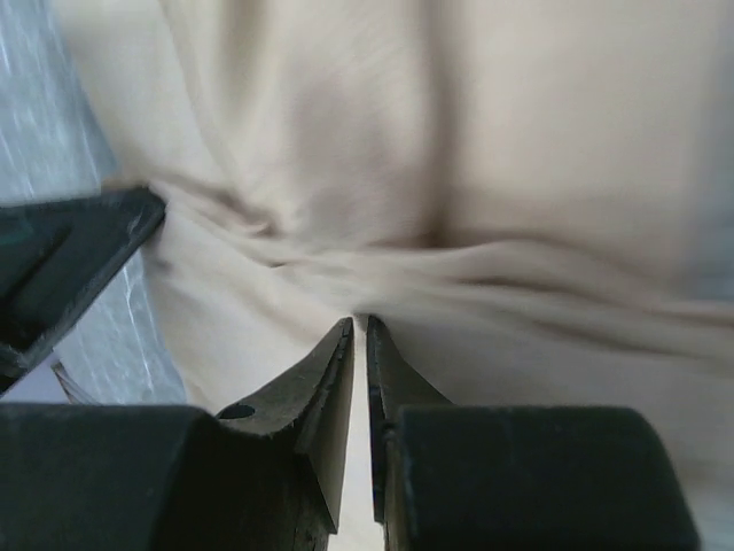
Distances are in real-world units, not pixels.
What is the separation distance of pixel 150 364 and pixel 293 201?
266 millimetres

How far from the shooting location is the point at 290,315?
16.4 cm

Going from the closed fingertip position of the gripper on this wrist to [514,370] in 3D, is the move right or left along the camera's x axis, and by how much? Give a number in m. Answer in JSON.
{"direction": "right", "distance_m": 0.042}

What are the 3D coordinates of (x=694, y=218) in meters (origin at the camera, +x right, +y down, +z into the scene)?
(0.058, -0.010, 0.081)

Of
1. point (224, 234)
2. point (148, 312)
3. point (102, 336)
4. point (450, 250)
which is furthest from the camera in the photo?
point (102, 336)

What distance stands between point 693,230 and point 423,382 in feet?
0.190

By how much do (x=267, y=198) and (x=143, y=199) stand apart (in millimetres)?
81

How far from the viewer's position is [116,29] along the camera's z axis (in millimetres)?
168

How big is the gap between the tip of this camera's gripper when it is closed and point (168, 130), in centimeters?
10.8

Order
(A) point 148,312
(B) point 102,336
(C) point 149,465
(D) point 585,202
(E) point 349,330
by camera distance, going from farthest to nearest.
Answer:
1. (B) point 102,336
2. (A) point 148,312
3. (E) point 349,330
4. (D) point 585,202
5. (C) point 149,465

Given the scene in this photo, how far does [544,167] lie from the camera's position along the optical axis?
0.092 metres

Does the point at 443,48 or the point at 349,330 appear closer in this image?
the point at 443,48

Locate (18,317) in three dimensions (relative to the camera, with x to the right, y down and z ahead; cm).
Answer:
(-14.4, 1.8, 17.9)

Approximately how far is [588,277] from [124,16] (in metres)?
0.178

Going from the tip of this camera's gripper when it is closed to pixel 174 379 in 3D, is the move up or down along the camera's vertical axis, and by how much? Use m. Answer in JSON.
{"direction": "down", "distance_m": 0.057}

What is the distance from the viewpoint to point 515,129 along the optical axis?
92mm

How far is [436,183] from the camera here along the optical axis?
10.7 centimetres

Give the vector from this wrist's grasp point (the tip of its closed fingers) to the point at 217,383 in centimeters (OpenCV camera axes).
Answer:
(-7.9, 4.0, 9.0)

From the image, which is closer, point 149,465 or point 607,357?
point 149,465

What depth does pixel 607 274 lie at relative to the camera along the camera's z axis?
0.095 meters

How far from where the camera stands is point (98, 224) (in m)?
0.188

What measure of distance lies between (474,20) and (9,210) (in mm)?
191

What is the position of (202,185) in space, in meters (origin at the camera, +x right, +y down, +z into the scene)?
(-0.067, -0.034, 0.173)

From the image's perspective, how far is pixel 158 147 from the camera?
0.183 metres

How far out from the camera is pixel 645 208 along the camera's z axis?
0.085 metres

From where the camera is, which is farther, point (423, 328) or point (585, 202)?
point (423, 328)
